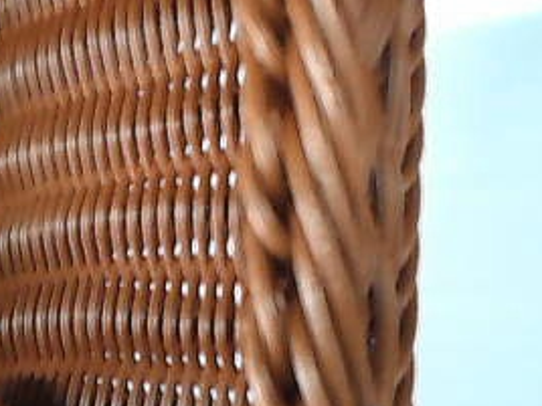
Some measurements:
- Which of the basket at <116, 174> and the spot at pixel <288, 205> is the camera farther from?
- That would be the basket at <116, 174>.
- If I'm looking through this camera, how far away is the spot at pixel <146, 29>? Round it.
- Maybe 22cm.
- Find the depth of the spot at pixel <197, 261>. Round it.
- I'd estimate 20cm.
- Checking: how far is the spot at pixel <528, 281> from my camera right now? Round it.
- The depth is 36cm.
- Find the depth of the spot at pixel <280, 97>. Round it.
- Maybe 11cm.
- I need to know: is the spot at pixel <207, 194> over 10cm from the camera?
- Yes
